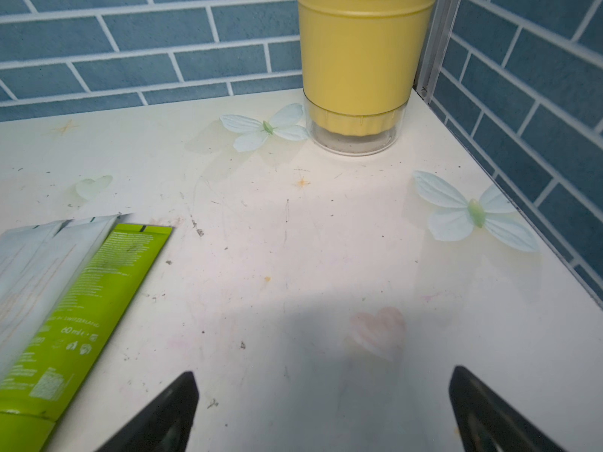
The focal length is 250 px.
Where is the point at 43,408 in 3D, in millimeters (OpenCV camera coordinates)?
(-129, 86, 132)

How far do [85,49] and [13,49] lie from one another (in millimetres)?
79

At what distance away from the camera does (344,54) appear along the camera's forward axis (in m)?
0.21

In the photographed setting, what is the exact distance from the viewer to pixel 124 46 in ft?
1.11

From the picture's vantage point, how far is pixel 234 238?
220mm

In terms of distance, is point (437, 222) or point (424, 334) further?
point (437, 222)

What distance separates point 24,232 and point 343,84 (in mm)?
299

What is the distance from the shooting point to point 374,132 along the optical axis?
0.844 feet

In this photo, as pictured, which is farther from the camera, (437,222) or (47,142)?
(47,142)

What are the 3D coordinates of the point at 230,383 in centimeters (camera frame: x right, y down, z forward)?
(-4.2, 8.8, 15.3)

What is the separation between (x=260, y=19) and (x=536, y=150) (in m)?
0.35

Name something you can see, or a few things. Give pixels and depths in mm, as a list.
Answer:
- green tube [88, 304]: 166 mm
- yellow cup [358, 66]: 208 mm

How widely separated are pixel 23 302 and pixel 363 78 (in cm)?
28.6

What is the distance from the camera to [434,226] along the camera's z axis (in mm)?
218

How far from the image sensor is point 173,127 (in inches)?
13.43

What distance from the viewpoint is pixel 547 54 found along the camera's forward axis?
9.35 inches

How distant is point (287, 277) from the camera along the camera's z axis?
0.638 ft

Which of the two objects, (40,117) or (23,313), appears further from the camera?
(40,117)
